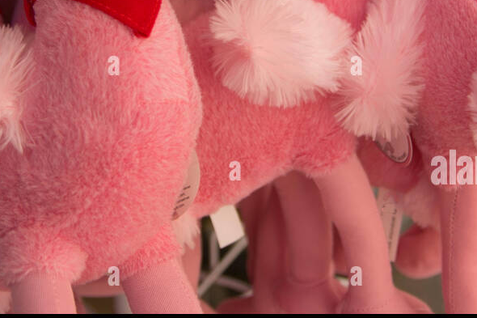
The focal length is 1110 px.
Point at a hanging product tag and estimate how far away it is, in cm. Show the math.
Position in the image: (390, 218)
Endpoints: (386, 187), (394, 259)
Size in pixels = √((394 - 386)² + (259 - 187)²) = 72 px
Actual size ≈ 4.2 cm
Depth = focal length × actual size / size in pixels = 1110 × 4.2 / 72 = 64.8 cm
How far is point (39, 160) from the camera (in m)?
0.493
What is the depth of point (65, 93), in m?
0.494
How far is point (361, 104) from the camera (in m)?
0.544
